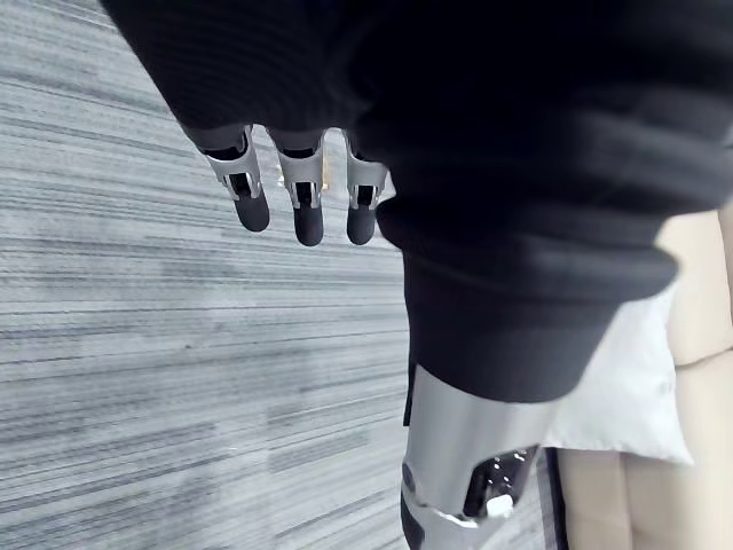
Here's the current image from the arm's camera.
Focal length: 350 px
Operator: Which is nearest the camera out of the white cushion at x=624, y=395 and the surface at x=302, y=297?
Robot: The surface at x=302, y=297.
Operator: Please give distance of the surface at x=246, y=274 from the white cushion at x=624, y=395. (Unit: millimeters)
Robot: 842 millimeters.
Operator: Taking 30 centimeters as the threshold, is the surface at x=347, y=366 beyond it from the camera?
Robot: Yes.
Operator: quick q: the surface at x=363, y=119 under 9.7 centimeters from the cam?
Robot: Yes.
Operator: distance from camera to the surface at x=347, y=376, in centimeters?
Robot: 62.8 centimeters.
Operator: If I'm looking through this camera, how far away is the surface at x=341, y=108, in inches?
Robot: 2.9 inches.
